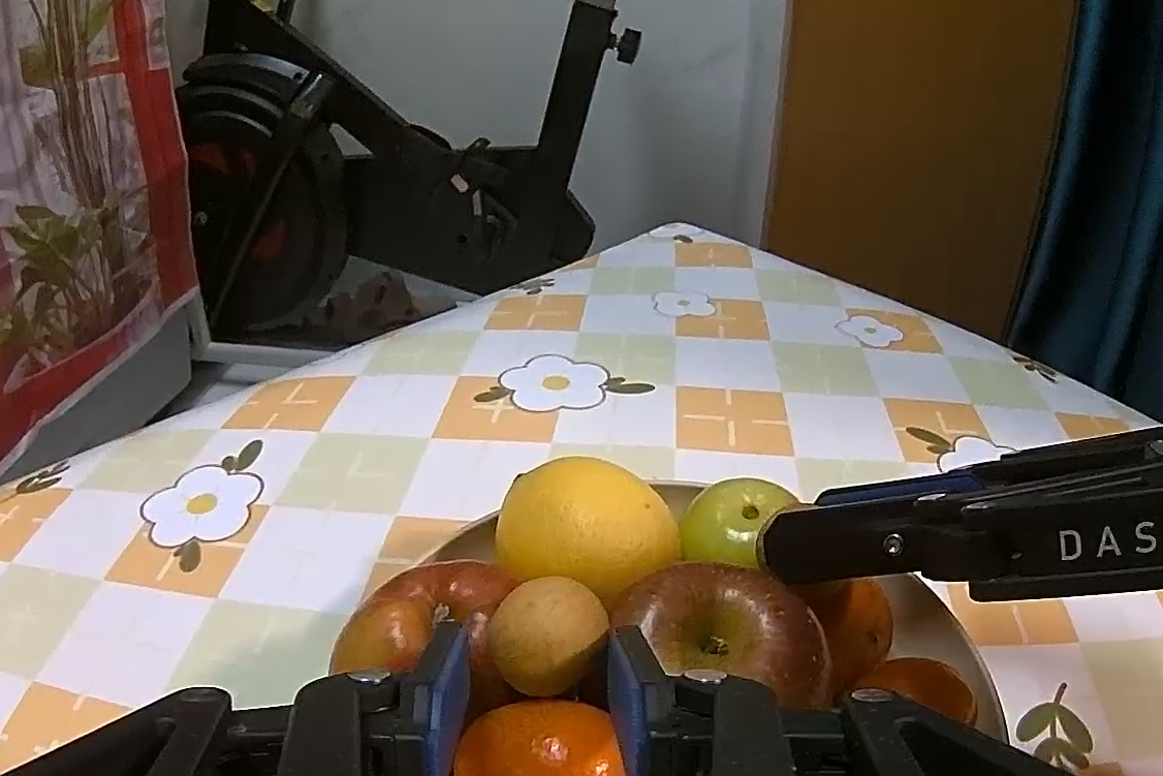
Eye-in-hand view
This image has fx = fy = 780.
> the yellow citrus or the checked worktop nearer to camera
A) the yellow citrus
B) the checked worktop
A) the yellow citrus
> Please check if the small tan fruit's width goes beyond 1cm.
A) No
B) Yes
B) Yes
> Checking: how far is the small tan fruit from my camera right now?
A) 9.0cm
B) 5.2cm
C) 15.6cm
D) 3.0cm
C) 15.6cm
